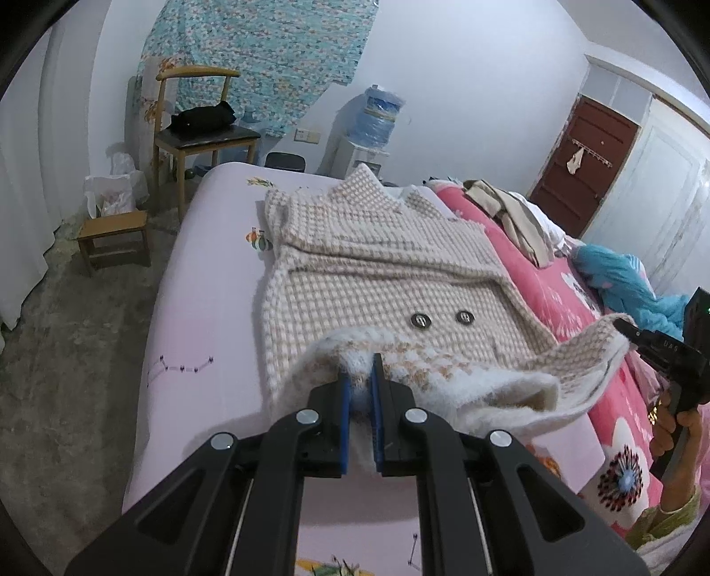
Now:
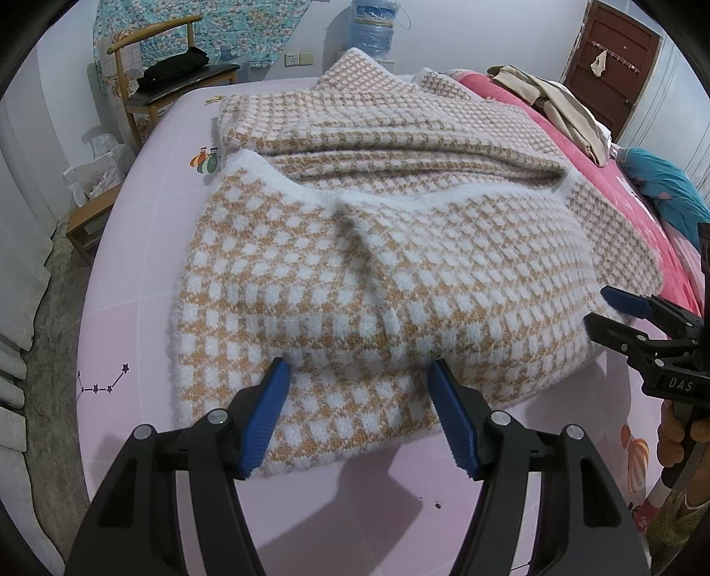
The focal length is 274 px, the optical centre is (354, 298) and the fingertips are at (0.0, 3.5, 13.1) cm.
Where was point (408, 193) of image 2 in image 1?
[385, 291]
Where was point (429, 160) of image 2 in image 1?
[400, 271]
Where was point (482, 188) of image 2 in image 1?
[428, 292]
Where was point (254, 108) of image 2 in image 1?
[297, 212]
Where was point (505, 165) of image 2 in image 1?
[451, 275]
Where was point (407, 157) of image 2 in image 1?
[387, 268]
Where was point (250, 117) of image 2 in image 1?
[296, 221]
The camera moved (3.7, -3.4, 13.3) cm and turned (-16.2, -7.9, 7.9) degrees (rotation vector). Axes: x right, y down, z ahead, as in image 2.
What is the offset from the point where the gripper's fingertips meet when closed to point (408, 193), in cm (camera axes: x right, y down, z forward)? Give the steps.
In image 1: (385, 291)
Lens distortion: too large to triangulate
Depth: about 19.1 cm
Right of the camera: about 4.0 cm
Down from the camera: about -7.9 cm
From the fingertips = (right, down, depth) - fingertips = (4.0, -7.9, 19.1) - (0.0, 3.5, 13.1) = (4.0, -11.4, 6.0) cm
Would closing now pinch that exact spot? no
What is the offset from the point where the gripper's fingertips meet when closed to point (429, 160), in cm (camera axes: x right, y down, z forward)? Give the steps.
In image 1: (400, 271)
Lens distortion: too large to triangulate
Depth: about 20.0 cm
Right of the camera: about 6.2 cm
Down from the camera: about -11.5 cm
From the fingertips = (right, down, depth) - fingertips = (6.2, -11.5, 20.0) - (0.0, 3.5, 13.1) = (6.2, -15.0, 6.9) cm
Would closing now pinch that exact spot? no
